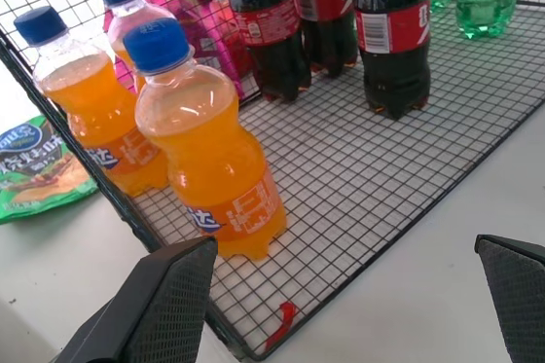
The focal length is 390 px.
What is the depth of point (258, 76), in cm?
39.3
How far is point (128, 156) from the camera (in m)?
0.326
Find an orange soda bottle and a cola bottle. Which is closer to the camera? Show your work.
Orange soda bottle: at (187, 107), depth ≈ 19.7 cm
Cola bottle: at (392, 4), depth ≈ 28.0 cm
Depths: 19.7 < 28.0
Closer: orange soda bottle
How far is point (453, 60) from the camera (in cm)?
40.3
